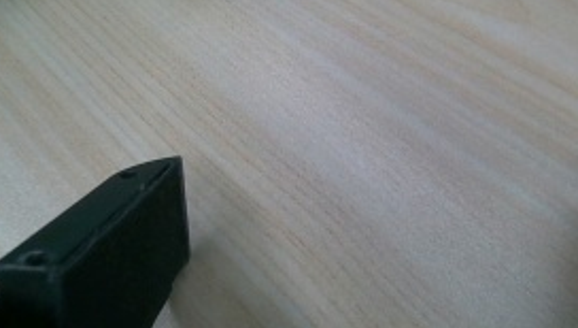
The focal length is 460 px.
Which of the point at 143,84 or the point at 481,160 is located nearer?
the point at 481,160

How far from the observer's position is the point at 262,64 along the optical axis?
0.405ft

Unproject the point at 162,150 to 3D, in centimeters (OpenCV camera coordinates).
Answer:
(-3.0, -0.3, 11.6)

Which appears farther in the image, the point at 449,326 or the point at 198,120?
the point at 198,120

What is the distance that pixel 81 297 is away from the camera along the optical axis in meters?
0.057

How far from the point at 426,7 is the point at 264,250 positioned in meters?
0.080

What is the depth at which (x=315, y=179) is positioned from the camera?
0.108 metres

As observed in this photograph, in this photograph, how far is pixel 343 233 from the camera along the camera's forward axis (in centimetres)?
10.2

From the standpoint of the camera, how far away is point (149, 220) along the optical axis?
0.236 ft

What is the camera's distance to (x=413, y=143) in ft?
0.357

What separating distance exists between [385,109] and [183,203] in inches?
2.16

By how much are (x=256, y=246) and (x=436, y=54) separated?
68 mm

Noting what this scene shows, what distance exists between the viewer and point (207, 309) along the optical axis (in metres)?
0.099

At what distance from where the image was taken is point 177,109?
121mm

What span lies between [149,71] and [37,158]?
34 mm

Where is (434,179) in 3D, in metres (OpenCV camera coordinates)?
(0.034, 0.004, 0.104)

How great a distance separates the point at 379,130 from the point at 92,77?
77 millimetres

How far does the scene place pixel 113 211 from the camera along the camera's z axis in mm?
65

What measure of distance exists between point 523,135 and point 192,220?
0.081 m

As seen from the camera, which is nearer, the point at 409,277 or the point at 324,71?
the point at 409,277

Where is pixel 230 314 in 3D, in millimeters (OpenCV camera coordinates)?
(-11, 30, 98)
